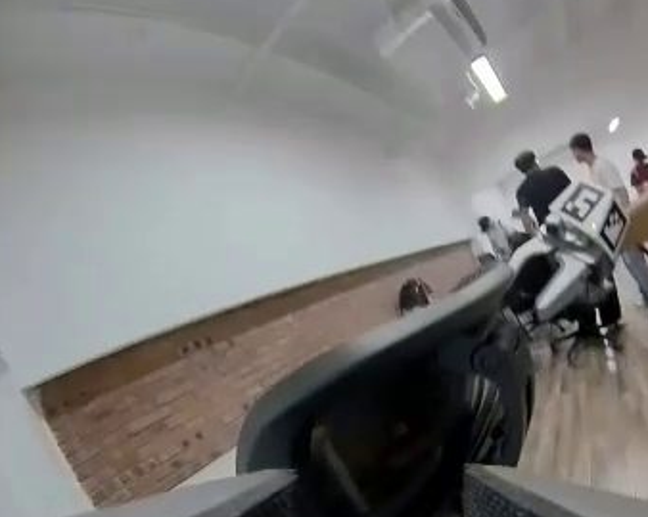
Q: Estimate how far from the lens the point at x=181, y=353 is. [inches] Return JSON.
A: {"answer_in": 58.5}
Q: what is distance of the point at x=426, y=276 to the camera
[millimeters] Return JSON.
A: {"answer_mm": 3472}
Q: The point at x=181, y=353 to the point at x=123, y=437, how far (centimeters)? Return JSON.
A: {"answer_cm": 52.1}
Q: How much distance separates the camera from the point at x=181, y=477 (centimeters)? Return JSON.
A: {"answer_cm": 115.4}
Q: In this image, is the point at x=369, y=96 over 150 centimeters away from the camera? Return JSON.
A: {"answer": true}
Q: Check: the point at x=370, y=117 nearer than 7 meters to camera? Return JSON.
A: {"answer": true}
